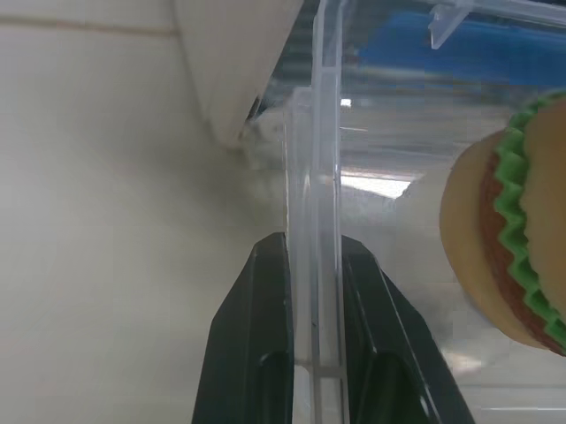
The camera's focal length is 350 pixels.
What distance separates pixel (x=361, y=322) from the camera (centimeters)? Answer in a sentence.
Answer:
Pixel (x=361, y=322) lies at roughly 6.4 centimeters from the camera.
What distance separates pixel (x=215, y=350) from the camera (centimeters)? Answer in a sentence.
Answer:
Pixel (x=215, y=350) lies at roughly 6.1 centimeters from the camera.
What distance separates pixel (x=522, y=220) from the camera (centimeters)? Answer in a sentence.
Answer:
Pixel (x=522, y=220) lies at roughly 9.1 centimeters from the camera.
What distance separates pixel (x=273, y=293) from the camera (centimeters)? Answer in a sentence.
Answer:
Pixel (x=273, y=293) lies at roughly 6.7 centimeters from the camera.
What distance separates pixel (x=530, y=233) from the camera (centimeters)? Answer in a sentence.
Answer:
Pixel (x=530, y=233) lies at roughly 9.0 centimeters from the camera.
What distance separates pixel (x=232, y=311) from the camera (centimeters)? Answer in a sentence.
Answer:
Pixel (x=232, y=311) lies at roughly 6.6 centimeters from the camera.
